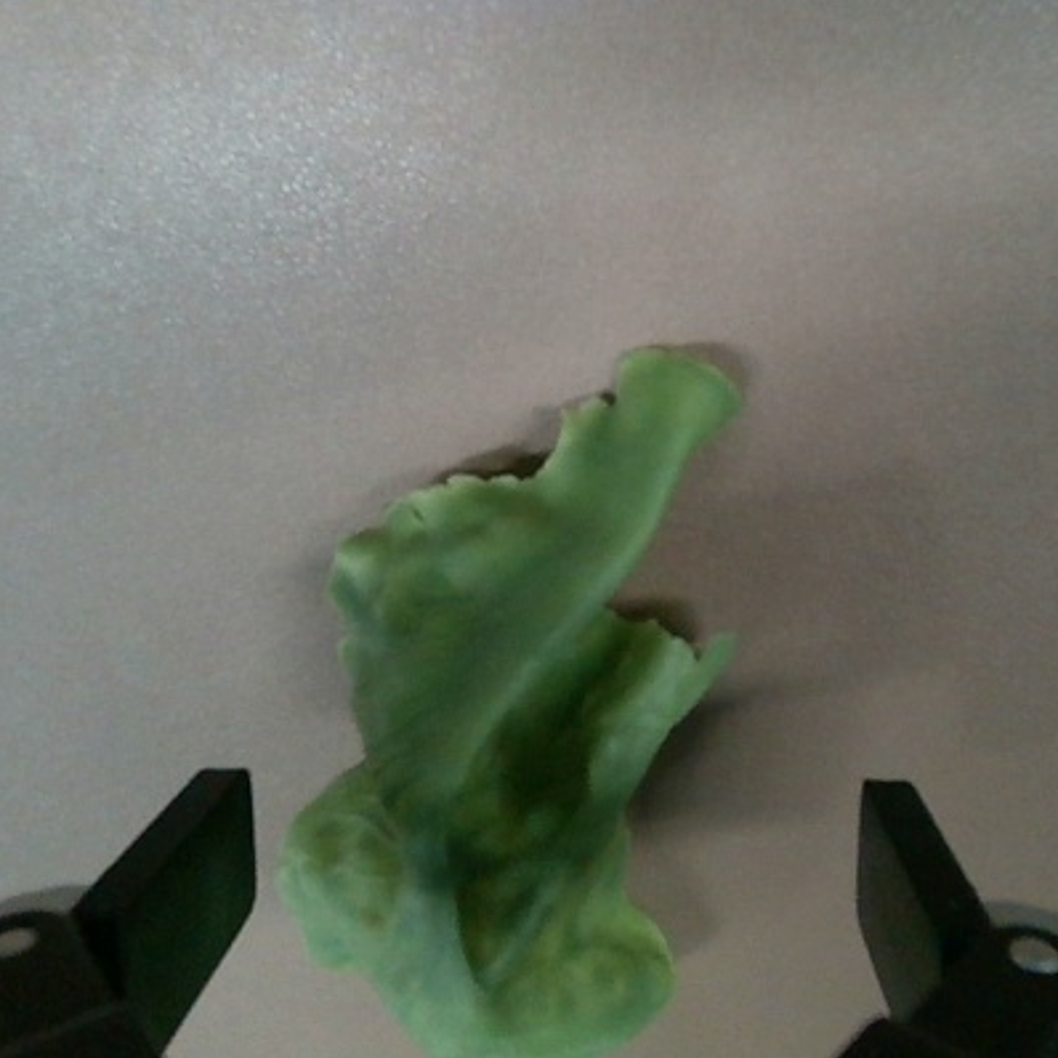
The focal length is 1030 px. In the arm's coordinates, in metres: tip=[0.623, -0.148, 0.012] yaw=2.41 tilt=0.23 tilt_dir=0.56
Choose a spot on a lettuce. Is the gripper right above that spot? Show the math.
Lettuce: pixel (511, 748)
Going straight down, the gripper lands at: (557, 829)
Error right in the image: about -0.005 m
Error up in the image: about 0.019 m
Image right, in the arm's axes = (cos(yaw), sin(yaw)) = (cos(2.41), sin(2.41)) = (-0.744, 0.668)
Image up, in the arm's axes = (-sin(yaw), cos(yaw)) = (-0.668, -0.744)
Move = error right * image right + error up * image up = -0.005 * (-0.744, 0.668) + 0.019 * (-0.668, -0.744) = (-0.009, -0.017) m
Goal = tip + move = (0.623, -0.148) + (-0.009, -0.017) = (0.614, -0.165) m
Distance to move = sqrt((-0.009)^2 + (-0.017)^2) = 0.019 m
Lined up (within 0.02 m)? 0.019 < 0.02, so yes
